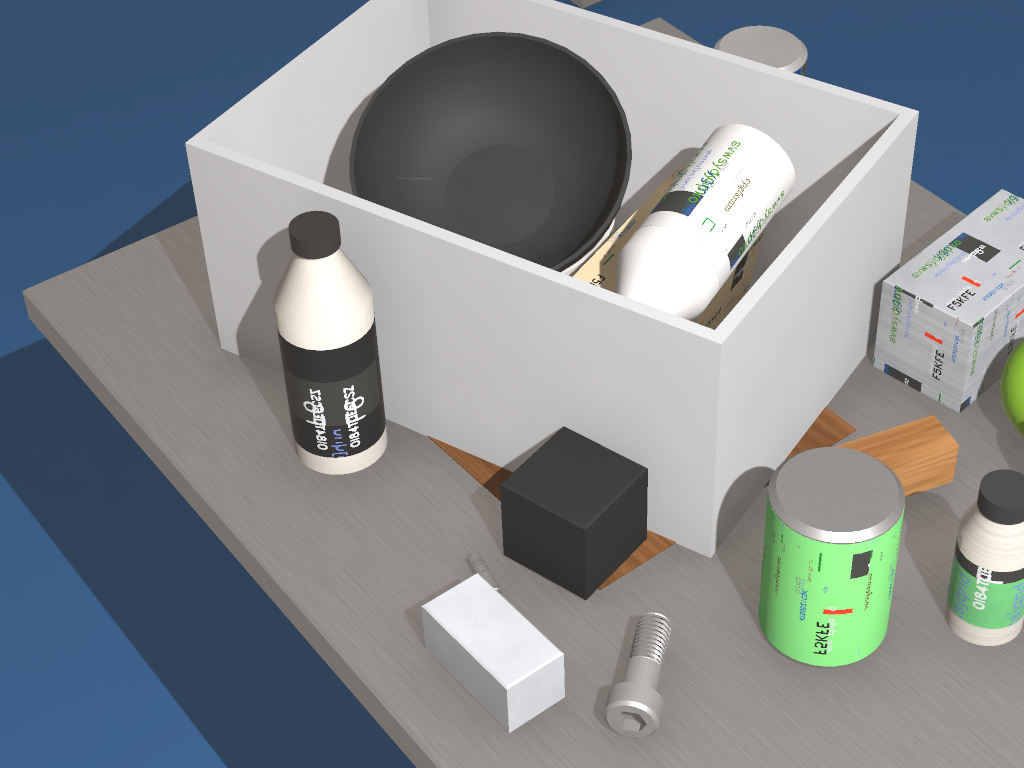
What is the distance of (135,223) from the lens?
249.4 cm

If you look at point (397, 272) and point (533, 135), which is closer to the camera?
point (397, 272)

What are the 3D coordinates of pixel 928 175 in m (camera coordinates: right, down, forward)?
(0.537, -0.269, 2.513)

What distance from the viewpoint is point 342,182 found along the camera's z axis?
1377 mm

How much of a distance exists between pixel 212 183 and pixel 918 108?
5.244 feet

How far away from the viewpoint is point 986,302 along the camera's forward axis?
1.228m

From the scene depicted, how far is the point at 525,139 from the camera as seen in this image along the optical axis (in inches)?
51.65

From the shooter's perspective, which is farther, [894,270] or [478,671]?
[894,270]

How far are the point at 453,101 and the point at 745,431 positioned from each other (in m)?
0.325

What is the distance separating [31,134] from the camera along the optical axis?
265.3cm

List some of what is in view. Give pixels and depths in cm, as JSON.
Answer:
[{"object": "bolt", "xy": [640, 680], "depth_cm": 107.3}, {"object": "bowl", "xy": [498, 146], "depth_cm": 131.3}]

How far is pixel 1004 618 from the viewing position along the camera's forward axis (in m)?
1.100

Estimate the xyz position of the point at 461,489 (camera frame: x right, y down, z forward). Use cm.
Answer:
(-3.2, 6.6, 122.5)

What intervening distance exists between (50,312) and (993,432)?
650 mm

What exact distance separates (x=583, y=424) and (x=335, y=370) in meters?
0.154

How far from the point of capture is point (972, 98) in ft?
8.664

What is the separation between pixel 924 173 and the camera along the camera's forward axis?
99.09 inches

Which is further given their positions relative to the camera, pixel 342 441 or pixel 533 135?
pixel 533 135
